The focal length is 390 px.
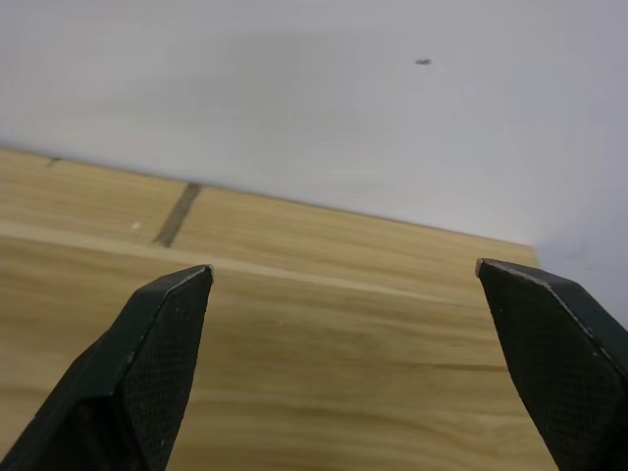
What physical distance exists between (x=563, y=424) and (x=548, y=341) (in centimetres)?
1.4

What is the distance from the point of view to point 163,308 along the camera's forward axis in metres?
0.071

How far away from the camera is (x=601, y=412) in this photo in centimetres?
6.1

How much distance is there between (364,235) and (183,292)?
20.7cm

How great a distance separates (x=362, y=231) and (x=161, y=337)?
21.9 centimetres

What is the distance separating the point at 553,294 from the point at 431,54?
16.6cm

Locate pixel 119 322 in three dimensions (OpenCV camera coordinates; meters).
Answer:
(-0.035, 0.016, 0.068)

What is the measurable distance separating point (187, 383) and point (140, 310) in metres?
0.021

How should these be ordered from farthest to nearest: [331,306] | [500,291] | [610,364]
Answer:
[331,306], [500,291], [610,364]

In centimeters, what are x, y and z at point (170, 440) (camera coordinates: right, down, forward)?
(-2.7, 3.8, 7.0)

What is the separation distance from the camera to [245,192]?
27.6 cm

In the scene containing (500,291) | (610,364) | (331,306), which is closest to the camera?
(610,364)

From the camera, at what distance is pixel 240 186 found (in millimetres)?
272

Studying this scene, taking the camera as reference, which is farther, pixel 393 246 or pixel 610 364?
pixel 393 246

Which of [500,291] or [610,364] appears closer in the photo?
[610,364]

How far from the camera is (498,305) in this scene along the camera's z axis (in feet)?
0.302

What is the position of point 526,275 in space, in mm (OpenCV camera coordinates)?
(46, 9, 83)

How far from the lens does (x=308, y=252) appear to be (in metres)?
0.250

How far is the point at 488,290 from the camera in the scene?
0.098 m

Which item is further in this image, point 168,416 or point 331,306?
point 331,306

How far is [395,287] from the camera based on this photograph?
250mm

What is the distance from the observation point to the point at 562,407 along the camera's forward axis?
6.8 cm

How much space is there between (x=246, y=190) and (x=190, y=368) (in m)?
0.202
